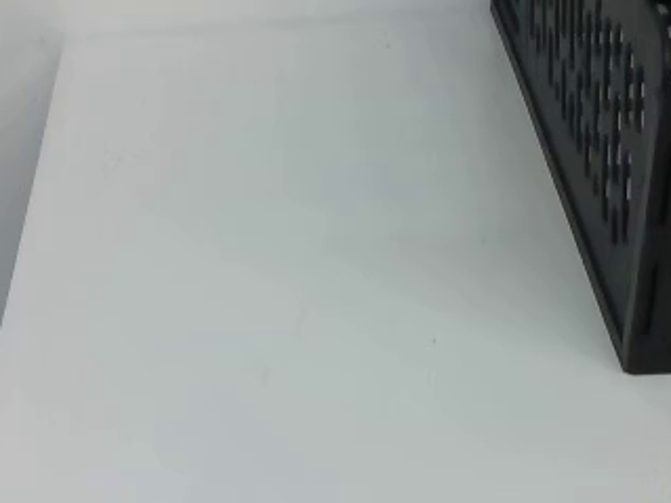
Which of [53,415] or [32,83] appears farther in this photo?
[32,83]

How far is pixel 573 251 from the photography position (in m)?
0.44

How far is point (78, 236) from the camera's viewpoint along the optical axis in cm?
45.3

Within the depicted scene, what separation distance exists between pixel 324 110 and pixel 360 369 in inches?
6.35

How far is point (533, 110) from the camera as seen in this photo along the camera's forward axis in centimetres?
50.9

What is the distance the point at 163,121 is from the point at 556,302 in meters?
0.19

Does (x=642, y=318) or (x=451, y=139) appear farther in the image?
(x=451, y=139)

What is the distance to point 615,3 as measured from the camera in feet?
1.27

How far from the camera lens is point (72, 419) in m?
0.38

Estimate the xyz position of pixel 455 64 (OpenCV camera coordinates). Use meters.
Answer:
(0.051, -0.079, 0.551)

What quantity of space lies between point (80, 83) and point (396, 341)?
8.49 inches

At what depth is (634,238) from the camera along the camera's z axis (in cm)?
37.1

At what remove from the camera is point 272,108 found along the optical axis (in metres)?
0.53

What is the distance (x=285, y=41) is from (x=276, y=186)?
0.12 m

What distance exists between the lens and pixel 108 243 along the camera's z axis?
1.476ft

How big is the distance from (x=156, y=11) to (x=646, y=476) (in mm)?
324

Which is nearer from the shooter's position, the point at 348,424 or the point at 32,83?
the point at 348,424

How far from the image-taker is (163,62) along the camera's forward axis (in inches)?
21.99

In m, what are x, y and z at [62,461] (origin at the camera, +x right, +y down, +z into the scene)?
(-0.079, 0.060, 0.361)

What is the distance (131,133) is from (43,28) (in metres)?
0.09

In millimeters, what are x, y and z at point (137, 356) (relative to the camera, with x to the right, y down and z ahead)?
(-62, 33, 398)
